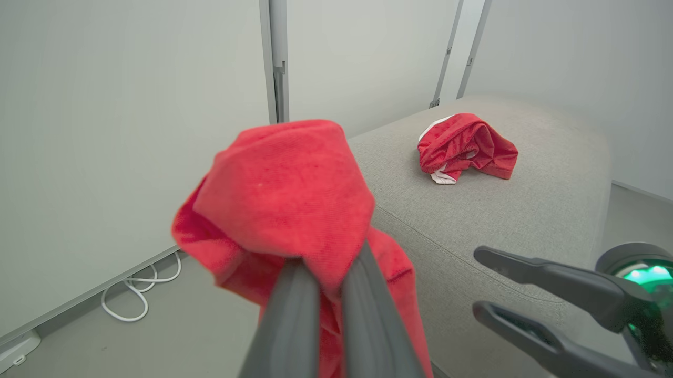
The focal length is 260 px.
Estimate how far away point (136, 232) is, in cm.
59.3
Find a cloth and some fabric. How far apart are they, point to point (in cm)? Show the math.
Cloth: pixel (461, 145), depth ≈ 44.0 cm
Fabric: pixel (531, 214), depth ≈ 41.7 cm
Difference across the image ≈ 16.0 cm
Depth difference = 44.0 − 41.7 = 2.3 cm
Straight-line distance = √(difference across the image² + depth difference²) = √(16.0² + 2.3²) = 16.2 cm
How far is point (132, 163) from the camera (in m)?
0.531
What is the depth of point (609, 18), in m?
0.848
